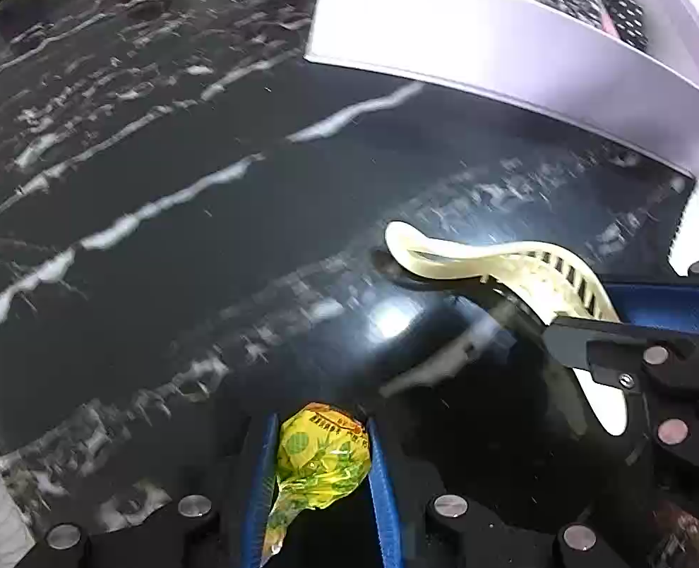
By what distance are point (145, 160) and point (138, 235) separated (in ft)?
0.102

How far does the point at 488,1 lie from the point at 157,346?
0.165 meters

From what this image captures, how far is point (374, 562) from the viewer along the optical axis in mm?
117

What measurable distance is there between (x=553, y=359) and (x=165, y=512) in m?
0.135

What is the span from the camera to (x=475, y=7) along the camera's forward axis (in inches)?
5.14

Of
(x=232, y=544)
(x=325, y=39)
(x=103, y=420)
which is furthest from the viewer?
(x=325, y=39)

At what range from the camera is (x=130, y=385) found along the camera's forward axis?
122 millimetres

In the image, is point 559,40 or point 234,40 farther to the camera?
point 234,40

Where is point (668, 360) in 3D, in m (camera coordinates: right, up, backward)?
(0.081, -0.018, -0.087)

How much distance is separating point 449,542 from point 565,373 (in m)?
0.098

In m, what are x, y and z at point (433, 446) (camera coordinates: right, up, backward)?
(0.027, -0.051, -0.131)

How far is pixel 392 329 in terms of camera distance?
140 millimetres

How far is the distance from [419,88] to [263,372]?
0.435ft

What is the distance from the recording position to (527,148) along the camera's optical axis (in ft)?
0.566

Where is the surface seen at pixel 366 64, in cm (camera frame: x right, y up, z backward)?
(0.8, 9.4, -17.0)

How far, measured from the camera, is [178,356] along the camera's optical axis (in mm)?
127

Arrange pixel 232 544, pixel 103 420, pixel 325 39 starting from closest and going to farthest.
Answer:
pixel 232 544 < pixel 103 420 < pixel 325 39

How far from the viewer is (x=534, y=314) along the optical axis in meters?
0.149

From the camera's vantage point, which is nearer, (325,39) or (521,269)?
(521,269)

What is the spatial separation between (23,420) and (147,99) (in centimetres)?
13.2

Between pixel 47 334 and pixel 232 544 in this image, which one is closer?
pixel 232 544

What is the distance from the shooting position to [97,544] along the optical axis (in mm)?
61

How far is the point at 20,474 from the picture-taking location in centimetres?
10.5
